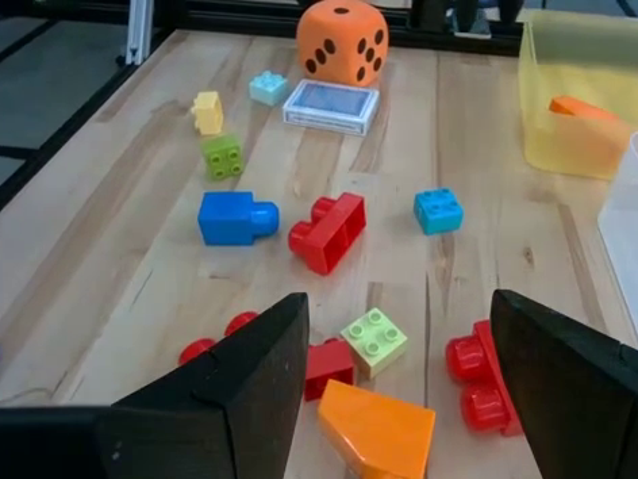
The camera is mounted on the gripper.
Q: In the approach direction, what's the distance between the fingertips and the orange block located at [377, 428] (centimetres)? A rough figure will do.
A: Around 9cm forward.
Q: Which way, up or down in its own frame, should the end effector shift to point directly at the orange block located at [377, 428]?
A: Move down.
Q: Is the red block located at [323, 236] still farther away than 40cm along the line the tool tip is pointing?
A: No.
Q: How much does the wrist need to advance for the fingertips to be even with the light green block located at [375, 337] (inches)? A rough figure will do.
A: Approximately 6in.
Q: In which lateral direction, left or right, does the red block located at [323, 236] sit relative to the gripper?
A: The red block located at [323, 236]? left.
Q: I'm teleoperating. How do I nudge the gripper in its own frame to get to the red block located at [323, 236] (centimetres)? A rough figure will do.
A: Go 4cm left, 5cm down and 21cm forward.
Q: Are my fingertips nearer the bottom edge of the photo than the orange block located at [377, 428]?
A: No.
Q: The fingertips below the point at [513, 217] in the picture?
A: Yes.
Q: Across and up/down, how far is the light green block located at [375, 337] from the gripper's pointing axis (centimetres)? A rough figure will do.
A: Move the gripper 1cm left and 10cm down.
